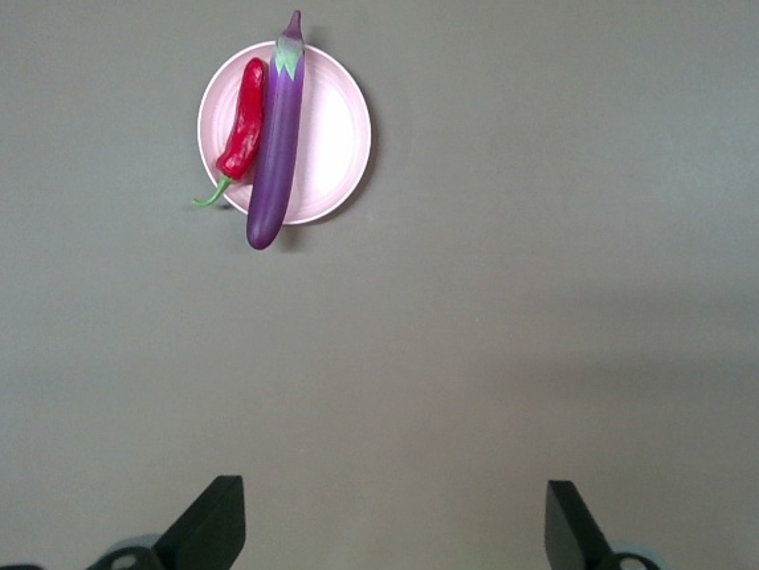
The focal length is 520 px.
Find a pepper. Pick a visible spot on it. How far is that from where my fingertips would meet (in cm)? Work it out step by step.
Where the fingertips would meet: at (395, 510), depth ≈ 16.4 cm
Pepper: at (236, 158), depth ≈ 56.4 cm
Forward = object depth - fingertip depth = 56.4 - 16.4 = 40.0 cm
Right of the fingertips ≈ -20.1 cm
Down from the fingertips ≈ -23.6 cm
Distance = √(forward² + right² + down²) = √(40.0² + (-20.1)² + (-23.6)²) = 50.6 cm
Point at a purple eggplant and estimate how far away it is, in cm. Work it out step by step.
Pixel: (284, 94)
Edges: (263, 127), (297, 132)
Size in pixels = √((297 - 263)² + (132 - 127)²) = 34 px
Physical size ≈ 3.6 cm
Distance from the camera = focal length × physical size / size in pixels = 520 × 3.6 / 34 = 55.1 cm
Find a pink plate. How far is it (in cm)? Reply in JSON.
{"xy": [334, 143], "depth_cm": 59.2}
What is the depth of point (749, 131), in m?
0.575
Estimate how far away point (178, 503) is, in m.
0.687
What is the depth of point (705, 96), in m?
0.571
